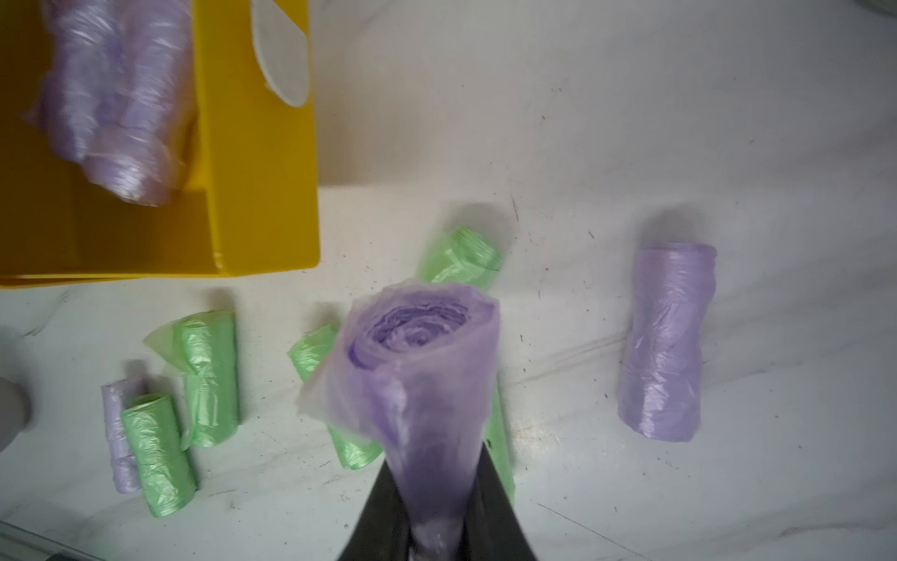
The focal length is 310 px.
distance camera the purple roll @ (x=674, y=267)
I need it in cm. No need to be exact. ~17 cm.
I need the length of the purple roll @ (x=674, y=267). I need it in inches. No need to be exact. ~4 in.
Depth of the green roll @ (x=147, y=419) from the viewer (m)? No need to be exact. ~0.30 m.
